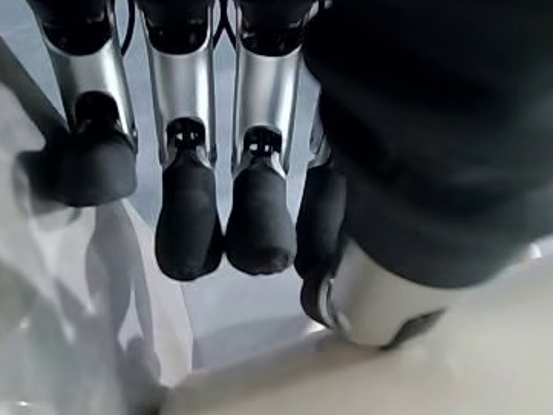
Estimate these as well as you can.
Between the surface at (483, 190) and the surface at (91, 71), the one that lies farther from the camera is the surface at (91, 71).
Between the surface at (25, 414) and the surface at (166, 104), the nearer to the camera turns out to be the surface at (25, 414).
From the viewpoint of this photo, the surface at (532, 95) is 5.5 centimeters away.
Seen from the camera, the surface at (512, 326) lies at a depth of 9.3 centimeters.
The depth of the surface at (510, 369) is 8.9 centimeters.
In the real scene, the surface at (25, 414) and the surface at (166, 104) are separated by 8.3 centimeters, point to point.
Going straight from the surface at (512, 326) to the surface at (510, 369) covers 0.8 centimeters.
